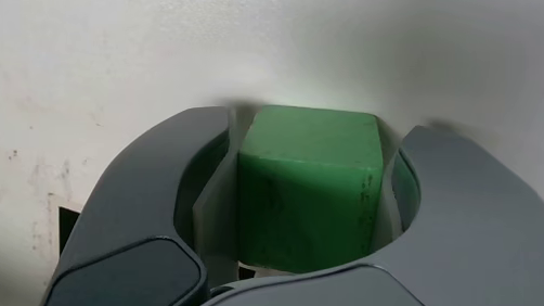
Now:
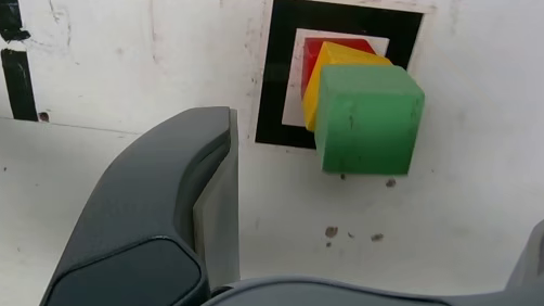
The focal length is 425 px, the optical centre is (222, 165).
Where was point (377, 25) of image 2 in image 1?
hidden
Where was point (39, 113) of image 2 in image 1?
out of view
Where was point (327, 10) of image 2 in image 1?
hidden
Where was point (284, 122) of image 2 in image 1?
out of view
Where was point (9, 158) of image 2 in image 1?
out of view
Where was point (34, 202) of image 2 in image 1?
out of view
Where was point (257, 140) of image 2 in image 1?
out of view
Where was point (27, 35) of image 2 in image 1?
out of view
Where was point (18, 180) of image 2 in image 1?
out of view
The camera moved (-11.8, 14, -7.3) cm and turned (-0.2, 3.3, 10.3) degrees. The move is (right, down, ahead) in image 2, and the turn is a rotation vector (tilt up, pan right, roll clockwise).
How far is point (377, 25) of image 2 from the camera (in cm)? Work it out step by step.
Match in image 1: hidden, so can't triangulate
Depth: about 27.1 cm
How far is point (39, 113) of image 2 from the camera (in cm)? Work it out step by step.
Match in image 1: out of view, so can't triangulate
Depth: about 32.7 cm
